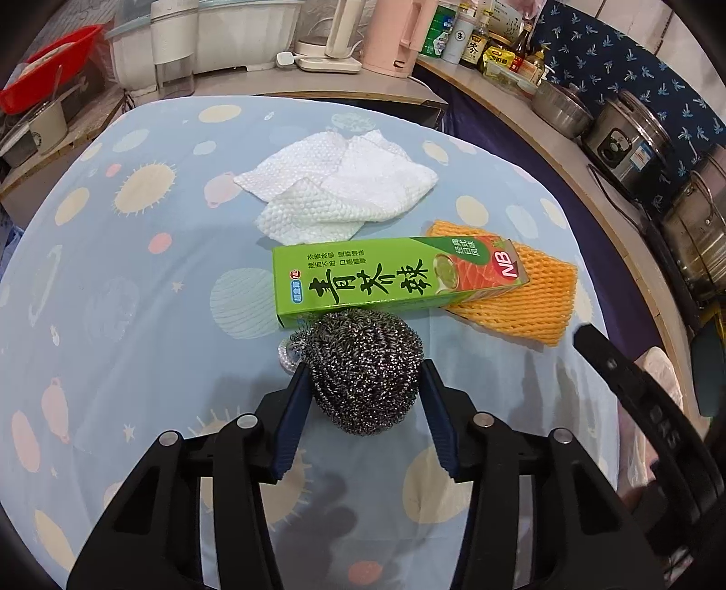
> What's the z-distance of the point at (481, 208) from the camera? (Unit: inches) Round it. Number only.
10
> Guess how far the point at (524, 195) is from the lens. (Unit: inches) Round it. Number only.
12
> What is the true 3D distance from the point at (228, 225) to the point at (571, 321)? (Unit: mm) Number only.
313
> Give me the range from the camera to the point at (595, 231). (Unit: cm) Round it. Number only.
36
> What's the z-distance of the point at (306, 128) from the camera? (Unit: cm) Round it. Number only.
25
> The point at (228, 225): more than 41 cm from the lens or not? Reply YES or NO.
NO.
